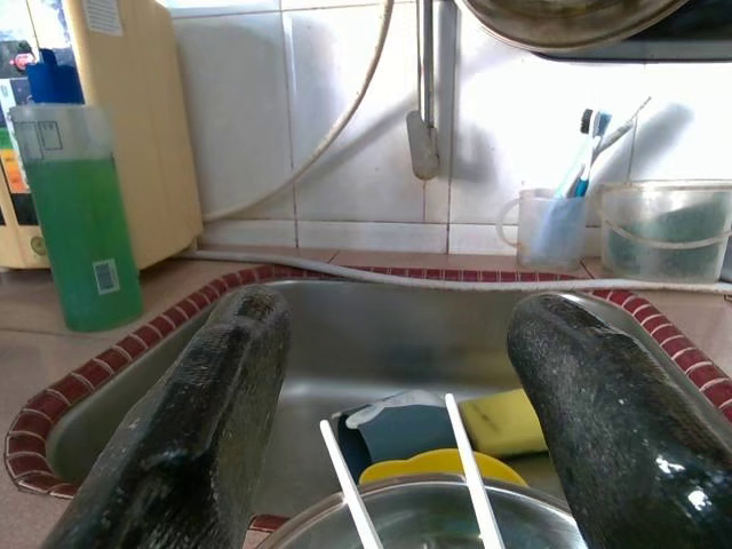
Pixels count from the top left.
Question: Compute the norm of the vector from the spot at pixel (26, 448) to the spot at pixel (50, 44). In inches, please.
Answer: My estimate is 12.7 in.

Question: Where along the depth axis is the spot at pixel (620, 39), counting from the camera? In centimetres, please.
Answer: About 41.3 cm.

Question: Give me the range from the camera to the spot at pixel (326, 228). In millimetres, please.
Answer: 566 mm.

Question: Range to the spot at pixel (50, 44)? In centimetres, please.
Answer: 37.2 cm, roughly.

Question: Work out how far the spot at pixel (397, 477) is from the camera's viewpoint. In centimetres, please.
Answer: 17.7 cm.

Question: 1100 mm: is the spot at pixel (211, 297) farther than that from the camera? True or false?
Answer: False

